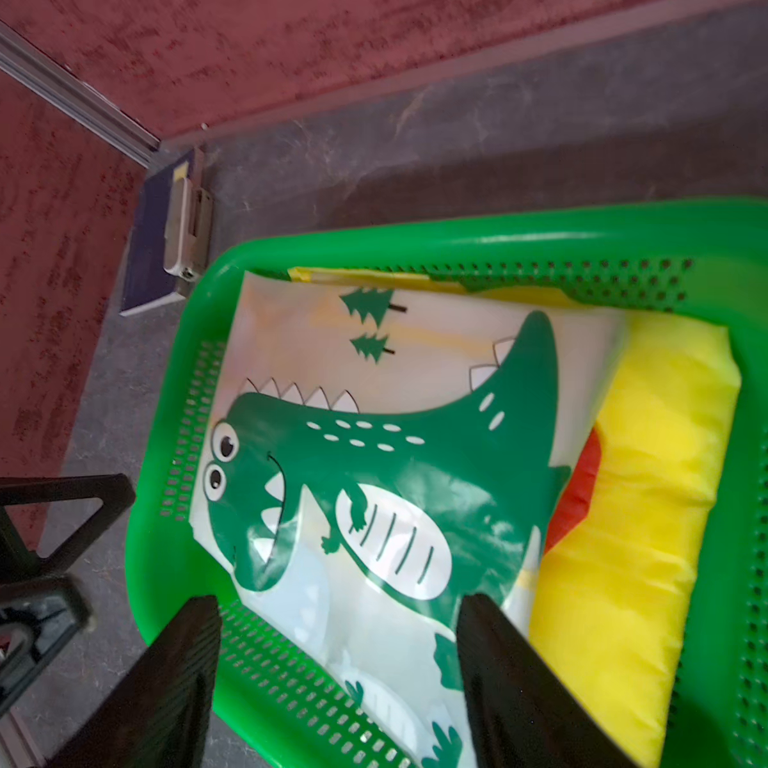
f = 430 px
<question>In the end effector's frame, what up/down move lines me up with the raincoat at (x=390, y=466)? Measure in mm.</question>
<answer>down: 52 millimetres</answer>
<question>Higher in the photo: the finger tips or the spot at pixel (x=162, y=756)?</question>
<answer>the finger tips</answer>
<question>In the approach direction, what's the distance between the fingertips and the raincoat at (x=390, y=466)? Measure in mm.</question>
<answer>122 millimetres</answer>
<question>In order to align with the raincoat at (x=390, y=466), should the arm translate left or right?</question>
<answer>right</answer>
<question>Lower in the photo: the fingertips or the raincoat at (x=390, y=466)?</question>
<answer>the fingertips</answer>
